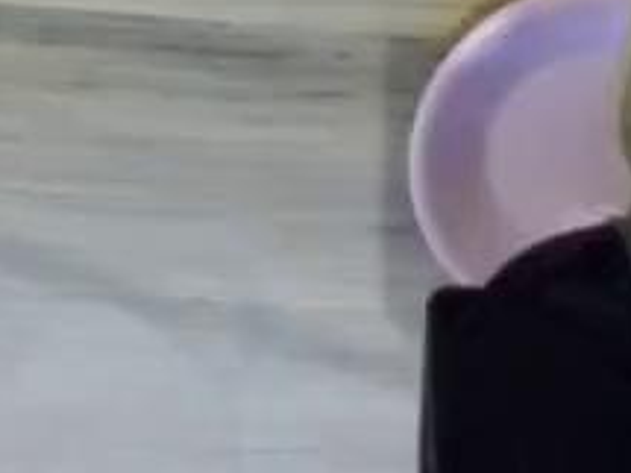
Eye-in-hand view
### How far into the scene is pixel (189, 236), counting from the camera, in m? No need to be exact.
The depth is 0.25 m.

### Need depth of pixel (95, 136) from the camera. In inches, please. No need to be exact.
It's roughly 9 in from the lens.

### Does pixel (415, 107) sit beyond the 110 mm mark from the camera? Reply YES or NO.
YES.

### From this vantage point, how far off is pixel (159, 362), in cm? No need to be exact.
The depth is 26 cm.

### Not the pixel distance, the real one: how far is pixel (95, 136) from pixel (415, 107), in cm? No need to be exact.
The distance is about 7 cm.

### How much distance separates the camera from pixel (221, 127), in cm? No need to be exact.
Somewhere near 24 cm.

